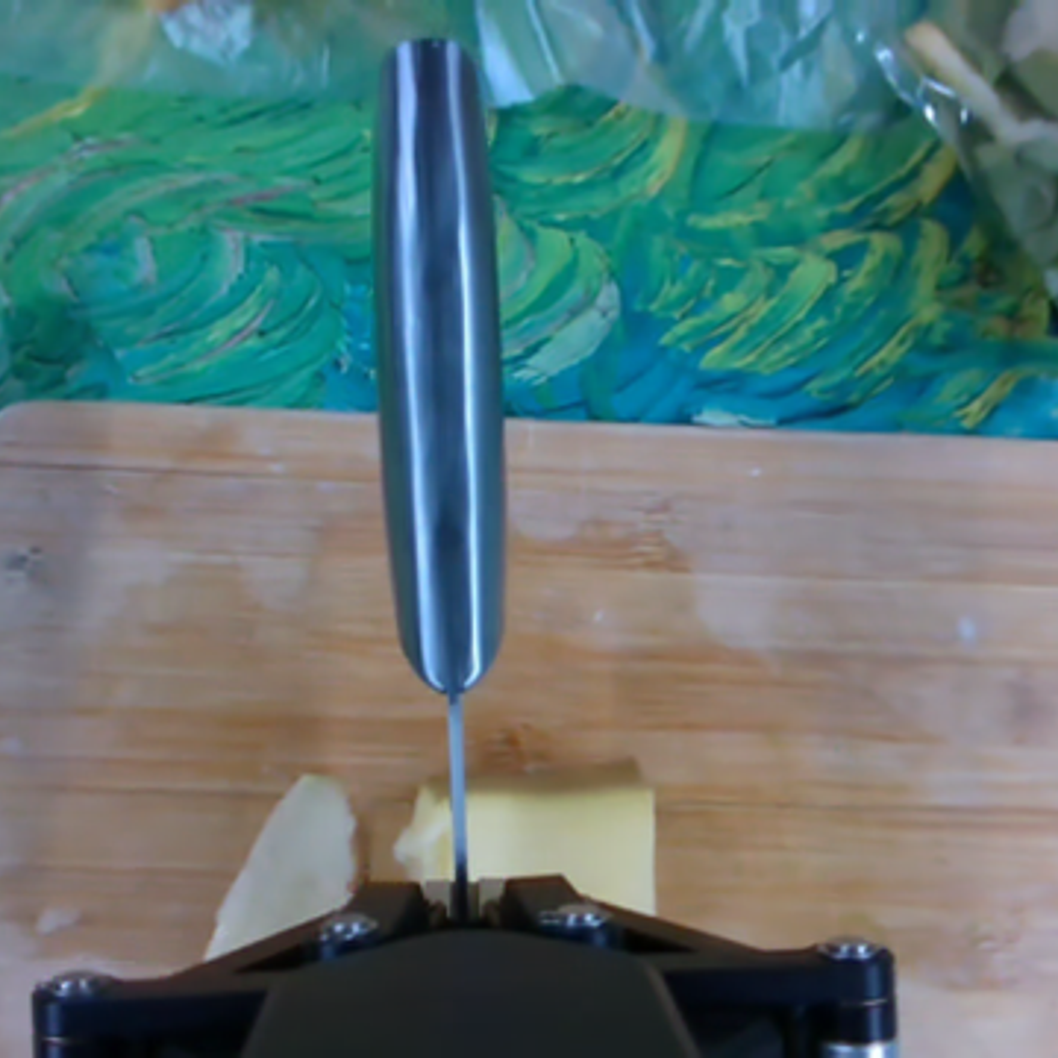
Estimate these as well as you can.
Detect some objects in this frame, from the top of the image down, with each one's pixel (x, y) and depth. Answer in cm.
- yellow cheese block: [595, 830]; 31.1 cm
- pale yellow slice: [304, 862]; 33.2 cm

